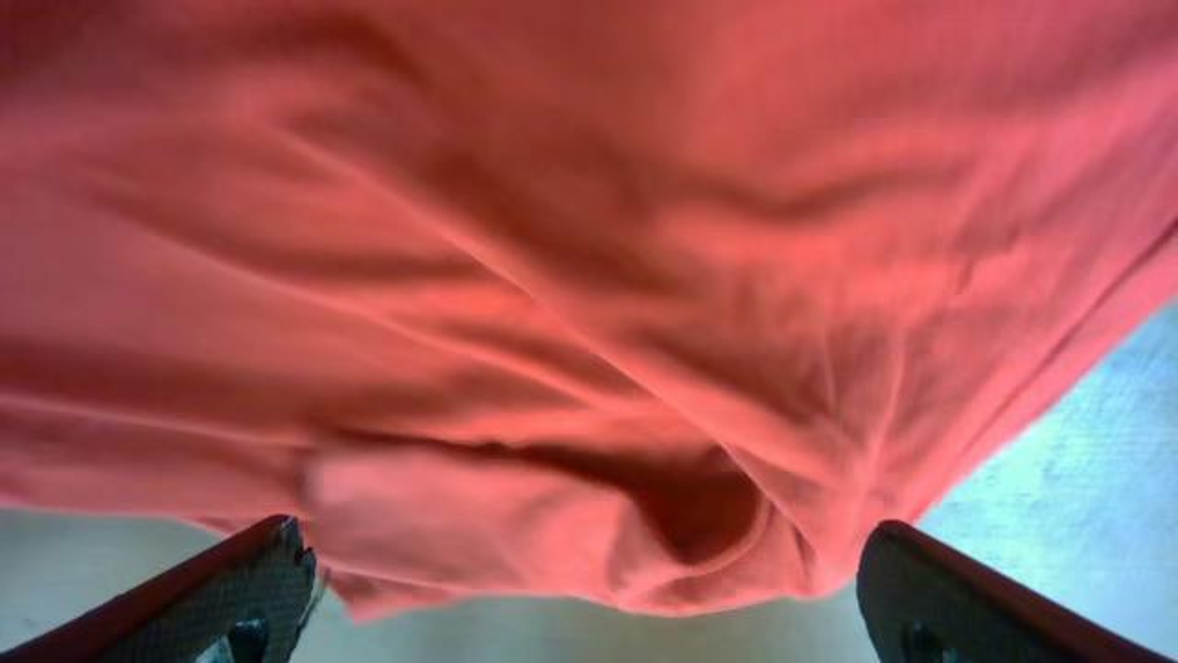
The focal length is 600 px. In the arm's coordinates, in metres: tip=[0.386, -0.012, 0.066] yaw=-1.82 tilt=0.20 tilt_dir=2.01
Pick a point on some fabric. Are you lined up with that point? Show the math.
Fabric: at (578, 293)
Going straight down, the gripper lands at: (630, 312)
Offset right in the image ≈ -0.013 m
Offset up in the image ≈ 0.004 m
Image right, in the arm's axes = (cos(yaw), sin(yaw)) = (cos(-1.82), sin(-1.82)) = (-0.247, -0.969)
Image up, in the arm's axes = (-sin(yaw), cos(yaw)) = (0.969, -0.247)
Move = offset right × image right + offset up × image up = -0.013 × (-0.247, -0.969) + 0.004 × (0.969, -0.247) = (0.007, 0.012) m
New position = tip + move = (0.386, -0.012) + (0.007, 0.012) = (0.393, 0.000) m
Length of the move = √(0.007² + 0.012²) = 0.014 m
Lined up (within 0.02 m)? 0.014 < 0.02, so yes
